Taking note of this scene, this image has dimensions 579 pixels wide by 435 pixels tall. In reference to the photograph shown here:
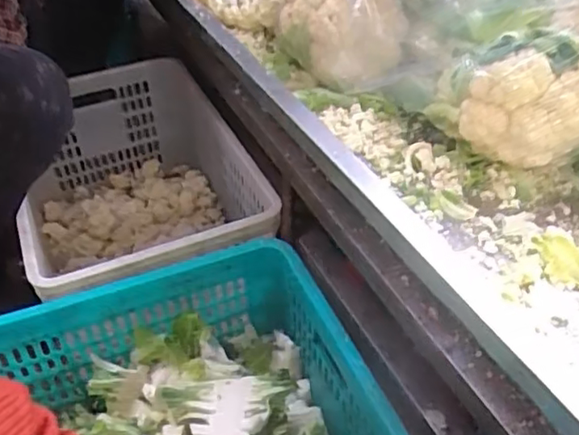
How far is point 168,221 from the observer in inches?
42.77

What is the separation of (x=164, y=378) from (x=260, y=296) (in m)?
0.164

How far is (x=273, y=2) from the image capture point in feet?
3.017

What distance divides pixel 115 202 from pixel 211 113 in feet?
0.772

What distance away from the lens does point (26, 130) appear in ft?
2.491

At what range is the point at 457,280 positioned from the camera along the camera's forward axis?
588mm

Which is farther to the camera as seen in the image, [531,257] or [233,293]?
[233,293]

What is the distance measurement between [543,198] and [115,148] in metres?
0.846

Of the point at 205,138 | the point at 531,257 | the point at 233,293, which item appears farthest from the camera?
the point at 205,138

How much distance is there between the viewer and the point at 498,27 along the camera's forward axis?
76.6 cm

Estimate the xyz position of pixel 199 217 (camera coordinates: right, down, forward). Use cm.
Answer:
(-16.2, -0.1, 113.5)

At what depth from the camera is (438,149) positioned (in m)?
0.774

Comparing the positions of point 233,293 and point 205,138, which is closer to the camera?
point 233,293

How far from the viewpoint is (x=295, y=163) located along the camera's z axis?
781 millimetres

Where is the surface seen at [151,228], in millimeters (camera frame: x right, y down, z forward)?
(-240, 19, 1089)

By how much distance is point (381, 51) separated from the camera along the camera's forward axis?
2.619 ft

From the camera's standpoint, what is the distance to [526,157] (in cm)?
71.0

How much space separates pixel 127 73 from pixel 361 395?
0.786 metres

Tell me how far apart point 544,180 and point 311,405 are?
0.402 metres

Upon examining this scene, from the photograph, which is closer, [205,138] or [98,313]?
[98,313]

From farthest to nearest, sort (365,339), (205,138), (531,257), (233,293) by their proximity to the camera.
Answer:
1. (205,138)
2. (233,293)
3. (365,339)
4. (531,257)

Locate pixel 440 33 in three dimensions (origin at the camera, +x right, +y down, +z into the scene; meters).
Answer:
(0.200, -0.243, 0.835)

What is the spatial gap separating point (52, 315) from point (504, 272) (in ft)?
1.713
